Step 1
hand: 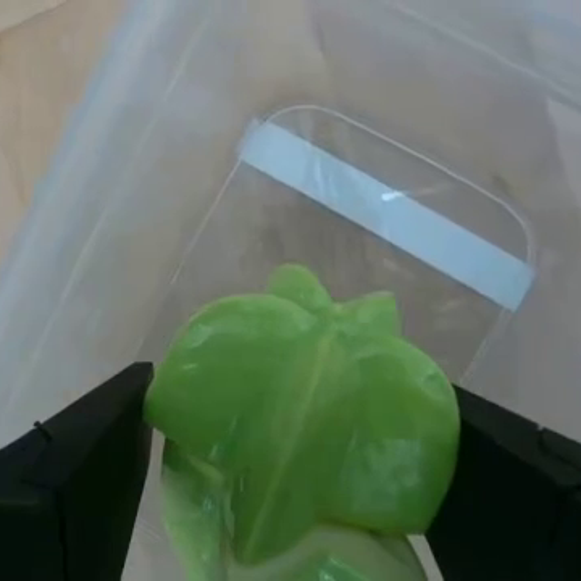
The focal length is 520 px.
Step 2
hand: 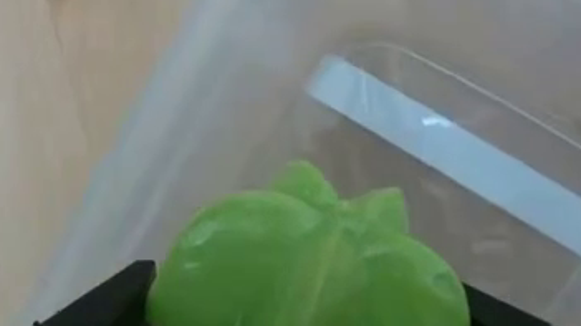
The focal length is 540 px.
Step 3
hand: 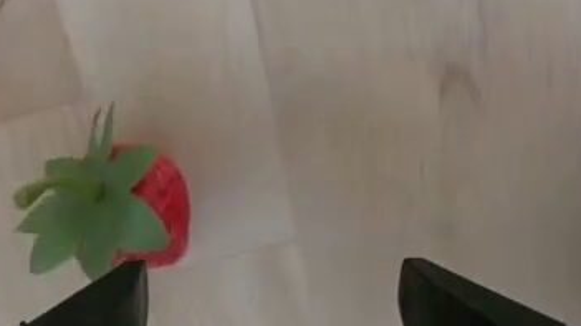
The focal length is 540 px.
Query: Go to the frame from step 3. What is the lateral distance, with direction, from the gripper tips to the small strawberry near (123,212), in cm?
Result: 3.1 left
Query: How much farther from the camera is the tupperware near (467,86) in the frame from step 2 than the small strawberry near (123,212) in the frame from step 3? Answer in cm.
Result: 2.1
